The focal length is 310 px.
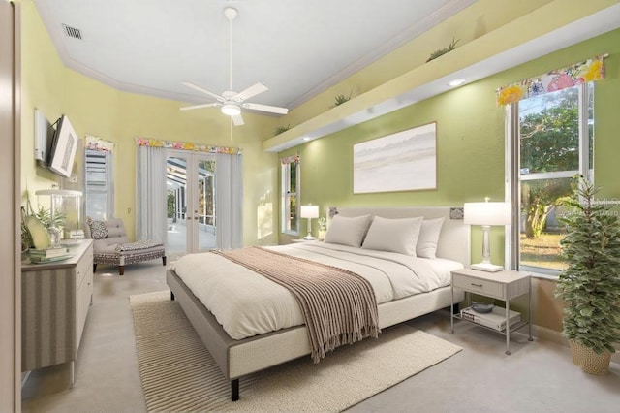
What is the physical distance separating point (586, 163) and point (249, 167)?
5.81 m

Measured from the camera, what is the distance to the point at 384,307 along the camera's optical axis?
262 cm

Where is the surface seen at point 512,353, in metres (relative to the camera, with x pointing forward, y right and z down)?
(2.48, 1.62, 1.17)

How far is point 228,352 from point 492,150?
3083 mm

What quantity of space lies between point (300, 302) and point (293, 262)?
1.00 meters

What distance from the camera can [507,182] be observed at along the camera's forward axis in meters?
3.07

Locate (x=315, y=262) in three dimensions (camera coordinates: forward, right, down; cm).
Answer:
(311, 5, 56)

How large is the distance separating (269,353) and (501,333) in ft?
6.50

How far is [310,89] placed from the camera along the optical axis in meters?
5.87

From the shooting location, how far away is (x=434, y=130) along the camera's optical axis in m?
3.81

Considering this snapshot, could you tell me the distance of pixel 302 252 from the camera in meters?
3.81

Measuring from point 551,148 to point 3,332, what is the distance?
12.3ft

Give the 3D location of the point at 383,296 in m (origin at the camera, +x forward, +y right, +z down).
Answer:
(2.60, 0.61, 0.75)

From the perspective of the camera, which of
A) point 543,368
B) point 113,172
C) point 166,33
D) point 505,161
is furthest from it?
point 113,172

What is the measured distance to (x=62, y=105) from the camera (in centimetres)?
448

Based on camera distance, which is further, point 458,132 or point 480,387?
point 458,132

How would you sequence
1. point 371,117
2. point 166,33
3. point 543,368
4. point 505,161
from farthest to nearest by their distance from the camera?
point 371,117 > point 166,33 > point 505,161 > point 543,368

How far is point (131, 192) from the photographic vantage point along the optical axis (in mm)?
5883

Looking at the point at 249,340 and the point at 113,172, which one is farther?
the point at 113,172

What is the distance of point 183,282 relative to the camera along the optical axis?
3.17m

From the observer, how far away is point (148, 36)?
400 cm

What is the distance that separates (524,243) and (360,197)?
240cm

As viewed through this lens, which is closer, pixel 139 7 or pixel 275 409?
pixel 275 409
